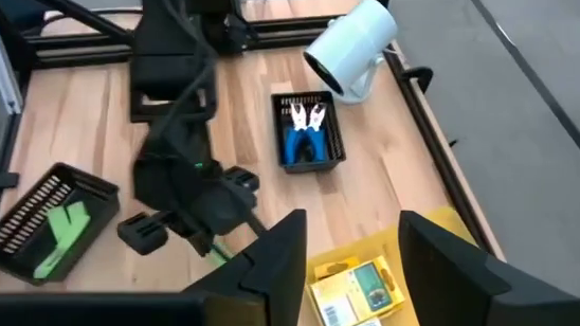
Which is smaller in real life, the yellow pack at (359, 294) or the pale white-blue cylinder? Answer: The yellow pack
If the robot picked up the pale white-blue cylinder, would it need to carry it left or right to reach the black tray at (18, 243)? Answer: Left
Which way across the photo must the yellow pack be dragged so that it reaches the black tray at (18, 243)? Answer right or left. Answer: Left
